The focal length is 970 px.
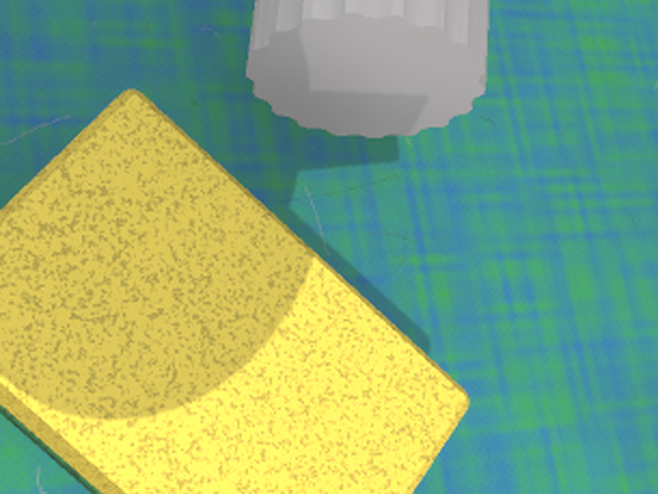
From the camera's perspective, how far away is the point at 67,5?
203 millimetres

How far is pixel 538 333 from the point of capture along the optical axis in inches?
8.99

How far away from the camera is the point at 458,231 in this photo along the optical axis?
227 mm

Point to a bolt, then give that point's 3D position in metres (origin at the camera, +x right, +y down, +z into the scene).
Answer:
[374,1], at (0.008, -0.044, 0.179)

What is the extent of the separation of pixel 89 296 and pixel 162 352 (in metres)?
0.016

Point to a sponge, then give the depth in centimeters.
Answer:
[195, 367], 16.5 centimeters

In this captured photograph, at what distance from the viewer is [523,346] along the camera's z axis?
0.739 feet

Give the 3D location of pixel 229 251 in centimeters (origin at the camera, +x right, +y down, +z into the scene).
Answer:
(-1.8, 0.1, 17.4)

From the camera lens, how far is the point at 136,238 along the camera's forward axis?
6.59 inches

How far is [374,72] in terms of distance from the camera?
19.5 centimetres

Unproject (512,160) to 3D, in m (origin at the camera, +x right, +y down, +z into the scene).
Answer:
(0.044, -0.021, 0.240)

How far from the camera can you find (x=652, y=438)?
0.233 m

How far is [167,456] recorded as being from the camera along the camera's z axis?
15.8 centimetres
